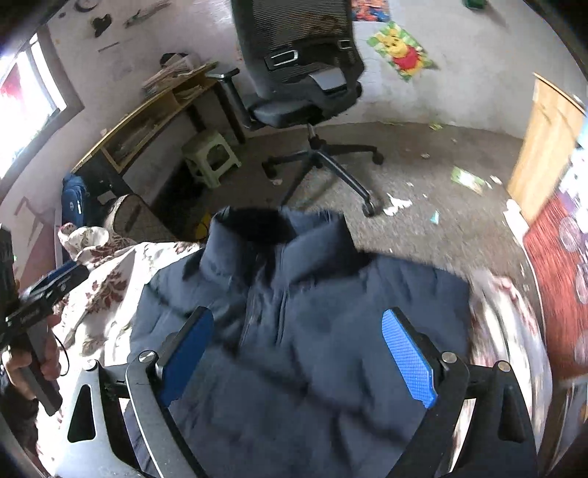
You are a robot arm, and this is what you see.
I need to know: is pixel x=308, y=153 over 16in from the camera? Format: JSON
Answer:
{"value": true}
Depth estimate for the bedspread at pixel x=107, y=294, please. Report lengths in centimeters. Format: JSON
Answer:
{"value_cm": 39.4}
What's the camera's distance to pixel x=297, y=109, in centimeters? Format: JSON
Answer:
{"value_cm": 64.0}
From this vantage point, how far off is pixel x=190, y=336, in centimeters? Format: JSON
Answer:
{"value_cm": 8.5}
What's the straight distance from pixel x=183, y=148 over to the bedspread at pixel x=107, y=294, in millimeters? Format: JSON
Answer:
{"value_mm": 1213}
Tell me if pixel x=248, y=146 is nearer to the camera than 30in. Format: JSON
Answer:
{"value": false}
